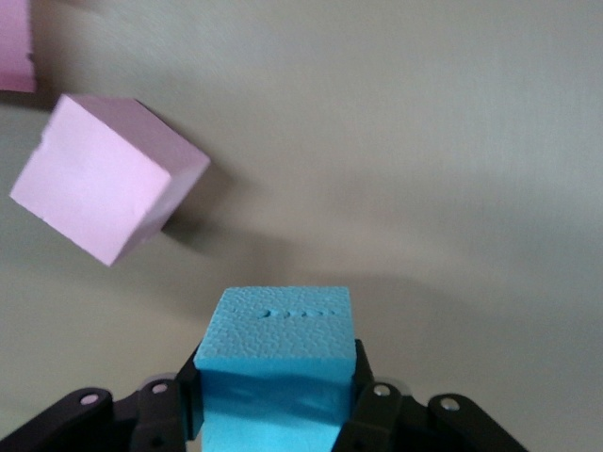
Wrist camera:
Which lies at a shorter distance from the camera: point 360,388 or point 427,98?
Point 360,388.
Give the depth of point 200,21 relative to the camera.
About 20.4 cm.
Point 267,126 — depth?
About 21.9 cm.
